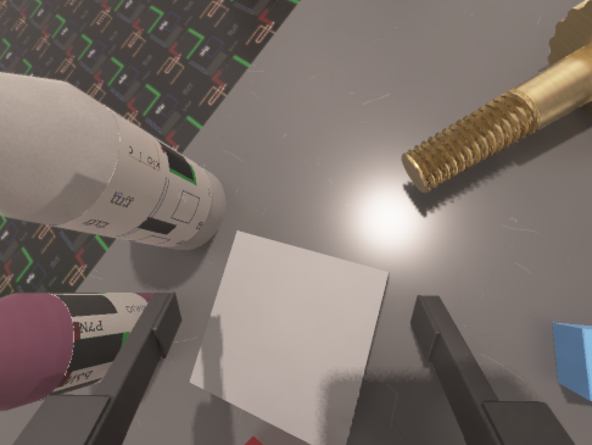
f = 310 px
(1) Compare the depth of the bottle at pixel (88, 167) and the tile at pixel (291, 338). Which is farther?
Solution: tile
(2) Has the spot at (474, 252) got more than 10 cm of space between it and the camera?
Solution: yes
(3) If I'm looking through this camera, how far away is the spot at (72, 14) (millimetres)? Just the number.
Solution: 1762
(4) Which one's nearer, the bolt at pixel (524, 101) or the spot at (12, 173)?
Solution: spot at (12, 173)
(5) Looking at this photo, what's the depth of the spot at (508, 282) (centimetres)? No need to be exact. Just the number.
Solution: 13
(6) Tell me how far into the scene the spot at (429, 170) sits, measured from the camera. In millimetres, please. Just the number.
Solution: 122
